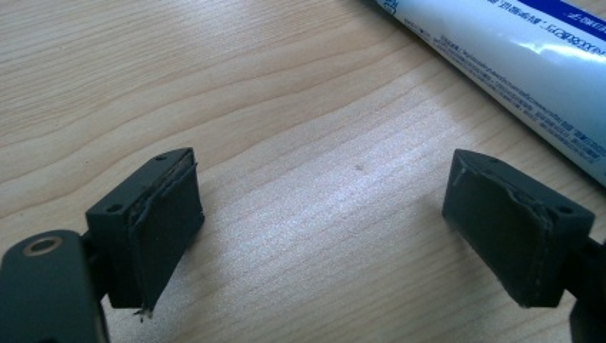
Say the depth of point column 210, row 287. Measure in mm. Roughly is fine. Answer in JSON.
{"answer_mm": 96}
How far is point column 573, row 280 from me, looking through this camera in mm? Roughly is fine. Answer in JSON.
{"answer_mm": 56}
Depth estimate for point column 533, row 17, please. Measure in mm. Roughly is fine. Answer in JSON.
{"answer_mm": 104}
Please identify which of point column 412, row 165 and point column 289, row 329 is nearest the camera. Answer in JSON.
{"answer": "point column 289, row 329"}
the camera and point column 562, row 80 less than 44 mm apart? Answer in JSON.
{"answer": false}
